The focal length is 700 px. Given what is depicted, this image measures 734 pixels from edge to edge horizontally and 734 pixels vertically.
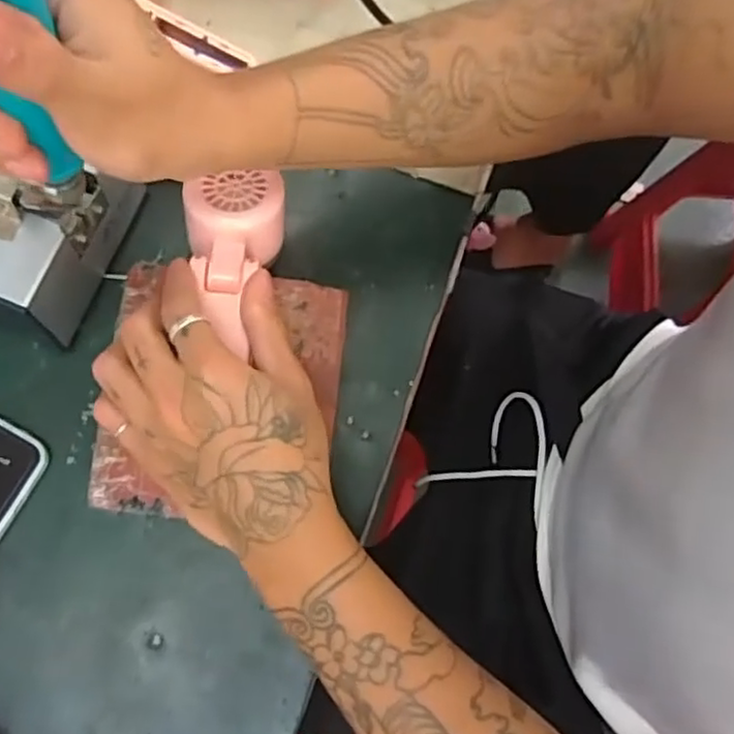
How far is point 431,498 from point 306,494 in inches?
13.65

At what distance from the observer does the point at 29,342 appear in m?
0.417

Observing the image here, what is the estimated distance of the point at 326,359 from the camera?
0.403 meters

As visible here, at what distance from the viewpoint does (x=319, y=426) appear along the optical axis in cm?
35.2

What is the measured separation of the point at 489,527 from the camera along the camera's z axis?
2.113 ft

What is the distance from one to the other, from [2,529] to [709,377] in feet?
1.332

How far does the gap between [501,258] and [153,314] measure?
3.221 ft

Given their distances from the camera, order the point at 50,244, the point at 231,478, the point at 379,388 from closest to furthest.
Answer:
the point at 231,478
the point at 50,244
the point at 379,388

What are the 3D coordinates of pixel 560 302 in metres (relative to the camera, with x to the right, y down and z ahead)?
(0.172, -0.056, 0.658)

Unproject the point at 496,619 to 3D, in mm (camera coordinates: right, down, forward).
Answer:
(105, 209, 576)

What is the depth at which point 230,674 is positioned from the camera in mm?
386

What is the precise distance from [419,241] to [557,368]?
18.4 centimetres

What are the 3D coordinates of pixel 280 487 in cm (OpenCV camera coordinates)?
(-4.2, 5.9, 33.2)

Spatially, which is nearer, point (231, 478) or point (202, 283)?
point (231, 478)

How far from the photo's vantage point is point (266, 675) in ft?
1.270

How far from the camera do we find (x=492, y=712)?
33.3 cm

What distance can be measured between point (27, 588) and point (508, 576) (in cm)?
39.4

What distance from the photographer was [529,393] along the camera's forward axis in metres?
0.590

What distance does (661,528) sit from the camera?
39.8 cm

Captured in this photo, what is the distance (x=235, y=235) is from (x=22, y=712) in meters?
0.294

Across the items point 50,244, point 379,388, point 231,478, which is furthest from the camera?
point 379,388

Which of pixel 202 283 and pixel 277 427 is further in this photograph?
pixel 202 283

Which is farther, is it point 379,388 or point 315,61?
point 379,388
